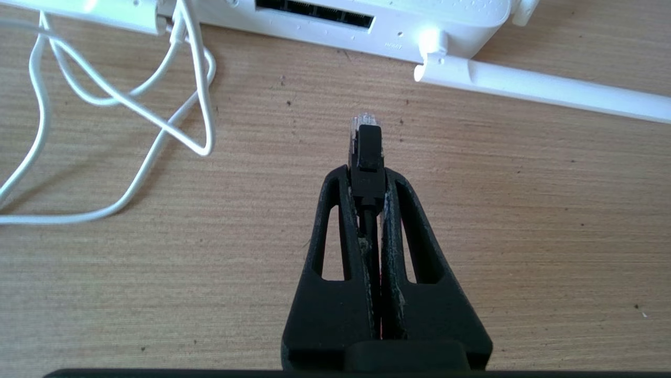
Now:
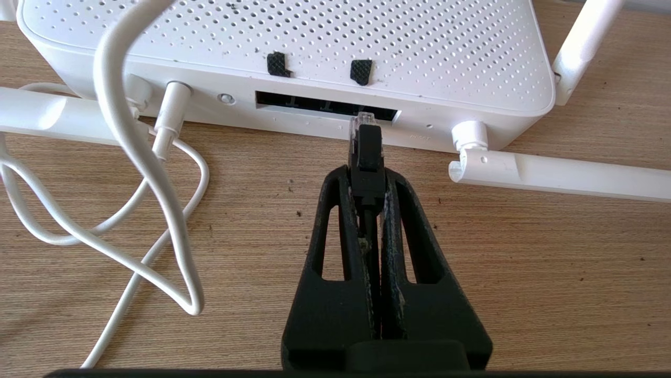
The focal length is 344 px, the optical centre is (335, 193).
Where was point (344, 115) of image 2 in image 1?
[329, 20]
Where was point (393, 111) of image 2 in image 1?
[370, 18]
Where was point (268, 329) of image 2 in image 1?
[261, 185]
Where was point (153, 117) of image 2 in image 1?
[168, 14]
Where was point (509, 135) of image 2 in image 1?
[470, 46]
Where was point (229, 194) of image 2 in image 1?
[232, 84]
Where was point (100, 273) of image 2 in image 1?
[131, 136]
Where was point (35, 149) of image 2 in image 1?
[74, 37]
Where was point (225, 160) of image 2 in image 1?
[229, 57]
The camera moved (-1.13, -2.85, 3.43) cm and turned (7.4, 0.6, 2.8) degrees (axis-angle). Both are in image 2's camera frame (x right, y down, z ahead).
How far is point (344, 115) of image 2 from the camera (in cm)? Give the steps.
Match in image 1: (329, 20)
Lens distortion: small
Corrected for the turn = (329, 20) rotated by (-7.4, -0.6, -2.8) degrees = (319, 73)
Parallax in y = 73 − 115 = -42 px
Pixels from centre = 73 − 193 = -120 px
Depth = (focal length × move down − pixels from centre × move ahead) ÷ parallax = (344 × (-2.85) − (-120) × 3.43) ÷ (-42) = (-980.4 − (-411.6)) ÷ (-42) = -568.8 ÷ (-42) = 13.5 cm
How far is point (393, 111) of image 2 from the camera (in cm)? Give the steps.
Match in image 1: (370, 18)
Lens distortion: small
Corrected for the turn = (370, 18) rotated by (-7.4, -0.6, -2.8) degrees = (357, 70)
Parallax in y = 70 − 111 = -41 px
Pixels from centre = 70 − 193 = -123 px
Depth = (focal length × move down − pixels from centre × move ahead) ÷ parallax = (344 × (-2.85) − (-123) × 3.43) ÷ (-41) = (-980.4 − (-421.89)) ÷ (-41) = -558.51 ÷ (-41) = 13.6 cm
